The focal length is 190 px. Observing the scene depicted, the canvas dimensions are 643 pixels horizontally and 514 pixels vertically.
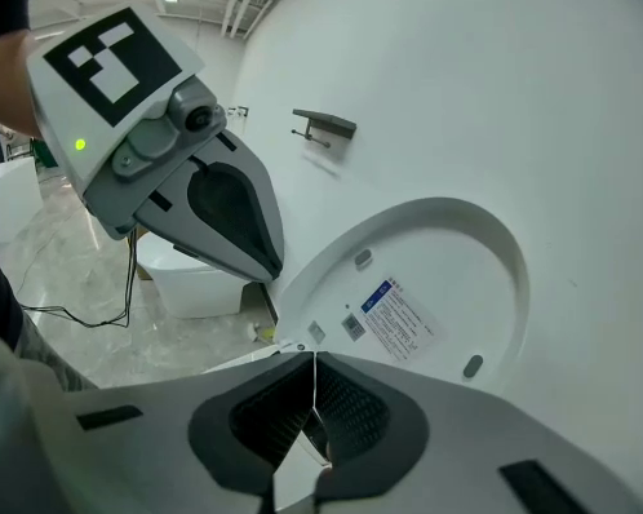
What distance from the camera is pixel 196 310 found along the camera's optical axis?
3.152 feet

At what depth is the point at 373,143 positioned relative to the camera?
1.631ft

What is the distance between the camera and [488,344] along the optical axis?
225 millimetres

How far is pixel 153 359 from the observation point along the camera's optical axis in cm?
72.2

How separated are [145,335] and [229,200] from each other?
3.887ft

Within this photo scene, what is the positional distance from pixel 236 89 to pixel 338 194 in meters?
3.555

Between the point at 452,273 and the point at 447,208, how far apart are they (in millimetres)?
103

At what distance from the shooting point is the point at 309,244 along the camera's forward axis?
79.4cm

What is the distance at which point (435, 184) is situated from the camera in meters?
0.370

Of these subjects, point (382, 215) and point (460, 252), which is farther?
point (382, 215)

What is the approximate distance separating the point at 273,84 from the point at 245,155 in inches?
63.19

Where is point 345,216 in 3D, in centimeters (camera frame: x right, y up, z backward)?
(7.6, 12.9, -61.0)

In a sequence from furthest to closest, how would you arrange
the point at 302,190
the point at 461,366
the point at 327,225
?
the point at 302,190
the point at 327,225
the point at 461,366

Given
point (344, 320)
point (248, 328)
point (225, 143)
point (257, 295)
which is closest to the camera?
point (225, 143)

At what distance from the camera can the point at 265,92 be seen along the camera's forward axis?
1282 mm

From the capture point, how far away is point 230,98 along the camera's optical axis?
9.179ft

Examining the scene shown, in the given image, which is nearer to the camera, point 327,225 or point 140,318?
point 327,225

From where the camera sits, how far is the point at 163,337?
2.731 feet

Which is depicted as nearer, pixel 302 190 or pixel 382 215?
pixel 382 215

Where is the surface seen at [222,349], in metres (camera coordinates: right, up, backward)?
(-0.527, -0.496, -0.924)

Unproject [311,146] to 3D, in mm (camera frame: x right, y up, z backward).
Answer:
(-39, 459, -749)

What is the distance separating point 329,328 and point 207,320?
0.918 m

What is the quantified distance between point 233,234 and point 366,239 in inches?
11.68
